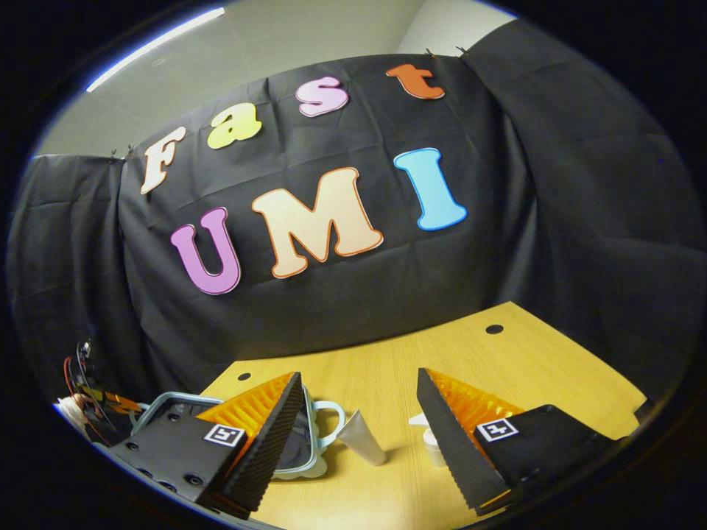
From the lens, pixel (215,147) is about 0.645 meters away.
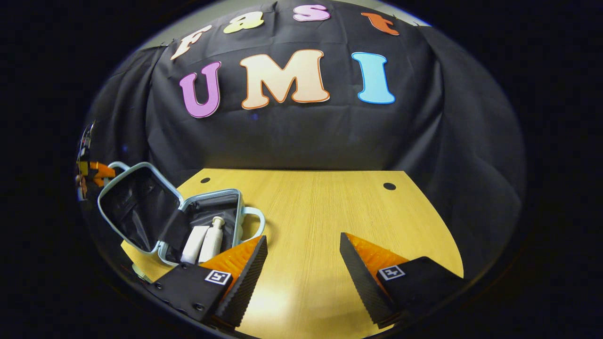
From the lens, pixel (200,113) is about 0.538 meters away.
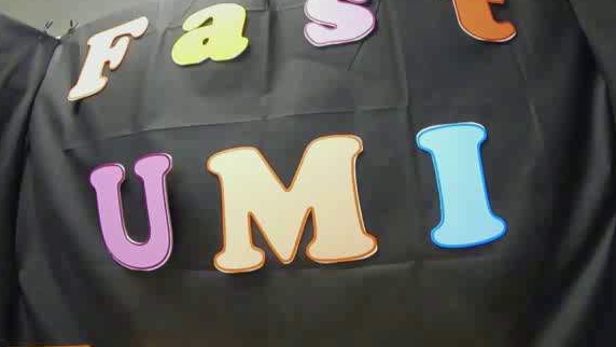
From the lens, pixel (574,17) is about 0.692 meters away.
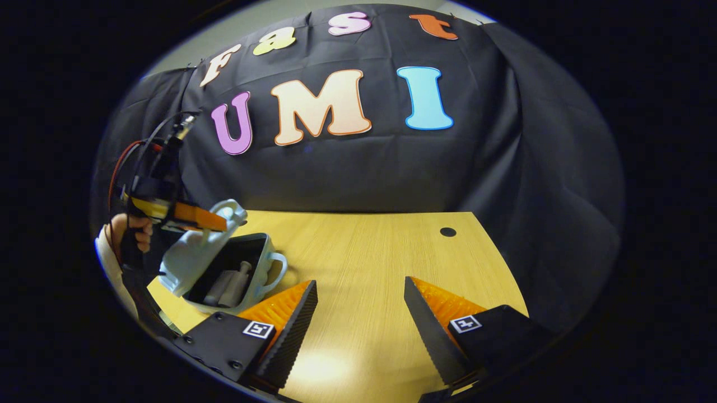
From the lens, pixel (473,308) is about 0.077 meters away.
